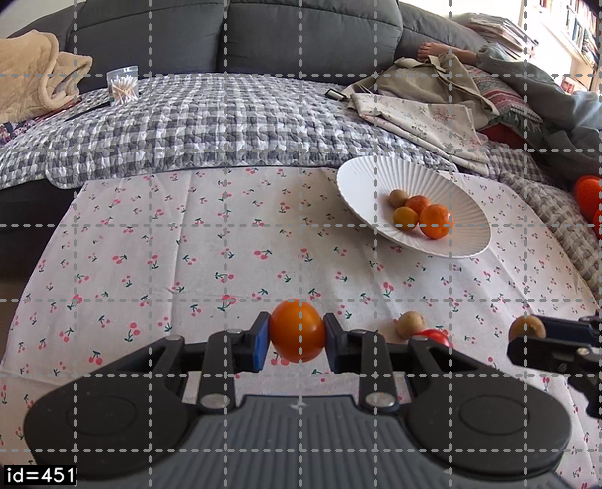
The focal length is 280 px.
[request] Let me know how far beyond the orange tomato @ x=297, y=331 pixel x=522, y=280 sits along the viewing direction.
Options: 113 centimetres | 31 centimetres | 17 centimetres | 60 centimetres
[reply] 17 centimetres
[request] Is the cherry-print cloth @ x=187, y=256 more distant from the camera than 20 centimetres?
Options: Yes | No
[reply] Yes
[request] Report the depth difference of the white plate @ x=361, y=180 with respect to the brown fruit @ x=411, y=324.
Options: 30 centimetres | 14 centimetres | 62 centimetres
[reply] 14 centimetres
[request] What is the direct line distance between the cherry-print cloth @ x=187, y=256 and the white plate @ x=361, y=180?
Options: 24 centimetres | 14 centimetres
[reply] 24 centimetres
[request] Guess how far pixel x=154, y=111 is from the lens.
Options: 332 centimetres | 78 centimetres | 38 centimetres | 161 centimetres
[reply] 38 centimetres
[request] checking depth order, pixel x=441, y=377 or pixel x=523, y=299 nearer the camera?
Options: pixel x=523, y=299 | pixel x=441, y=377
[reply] pixel x=441, y=377
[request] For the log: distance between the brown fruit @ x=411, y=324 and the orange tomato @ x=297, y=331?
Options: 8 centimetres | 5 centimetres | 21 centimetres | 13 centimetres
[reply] 13 centimetres
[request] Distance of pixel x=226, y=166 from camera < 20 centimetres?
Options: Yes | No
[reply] No
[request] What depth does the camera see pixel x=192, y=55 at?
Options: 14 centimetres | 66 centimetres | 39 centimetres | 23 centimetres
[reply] 66 centimetres
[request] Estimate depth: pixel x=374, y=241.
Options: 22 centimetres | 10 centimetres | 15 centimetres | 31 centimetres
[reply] 31 centimetres
